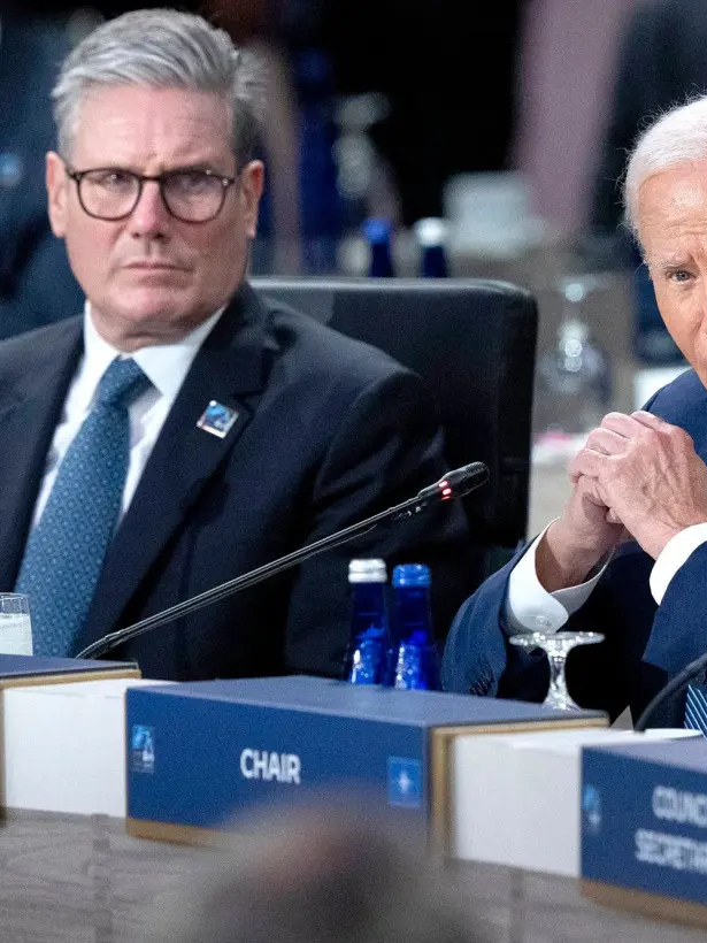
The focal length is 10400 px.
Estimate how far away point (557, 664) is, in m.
6.569
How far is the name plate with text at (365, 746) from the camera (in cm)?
632.5
